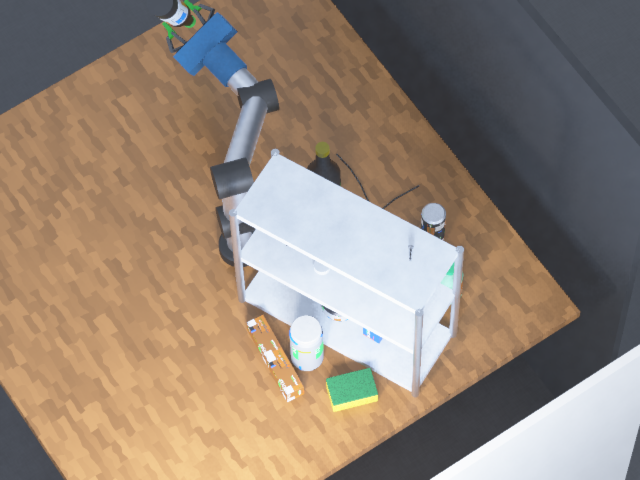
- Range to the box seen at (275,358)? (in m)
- 5.27 m
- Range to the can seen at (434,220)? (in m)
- 5.30 m
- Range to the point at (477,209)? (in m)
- 5.46 m
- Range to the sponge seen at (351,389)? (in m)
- 5.23 m
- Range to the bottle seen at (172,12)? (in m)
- 5.30 m
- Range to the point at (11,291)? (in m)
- 5.39 m
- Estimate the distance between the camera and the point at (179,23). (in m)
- 5.38 m
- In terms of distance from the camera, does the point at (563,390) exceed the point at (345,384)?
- yes
